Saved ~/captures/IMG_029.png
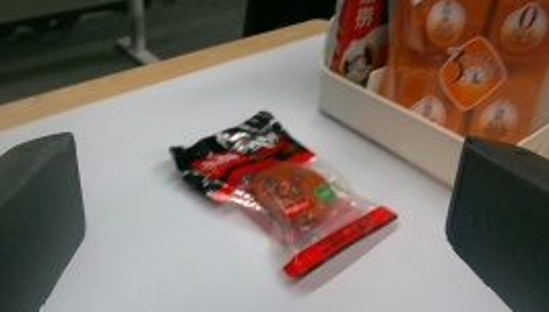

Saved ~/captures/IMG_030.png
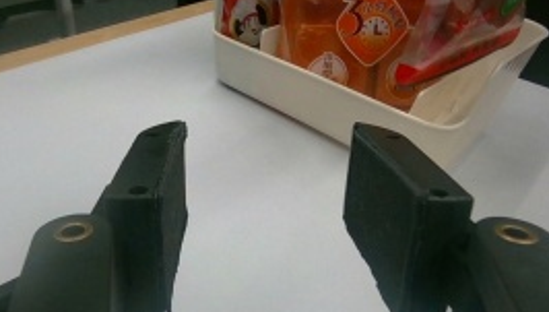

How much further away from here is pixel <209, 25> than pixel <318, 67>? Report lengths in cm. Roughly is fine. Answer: 18 cm
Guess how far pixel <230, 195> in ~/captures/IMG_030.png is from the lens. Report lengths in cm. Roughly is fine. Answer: 30 cm
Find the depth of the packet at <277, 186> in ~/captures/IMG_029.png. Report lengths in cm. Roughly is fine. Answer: 33 cm
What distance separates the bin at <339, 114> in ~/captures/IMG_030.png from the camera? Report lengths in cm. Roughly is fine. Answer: 34 cm
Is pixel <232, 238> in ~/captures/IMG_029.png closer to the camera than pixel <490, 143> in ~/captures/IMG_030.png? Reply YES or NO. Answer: YES
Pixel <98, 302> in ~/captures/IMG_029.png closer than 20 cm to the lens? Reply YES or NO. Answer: NO
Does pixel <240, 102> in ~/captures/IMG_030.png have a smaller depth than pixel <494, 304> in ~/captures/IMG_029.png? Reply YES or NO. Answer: NO
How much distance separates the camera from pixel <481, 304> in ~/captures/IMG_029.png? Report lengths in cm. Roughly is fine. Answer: 30 cm
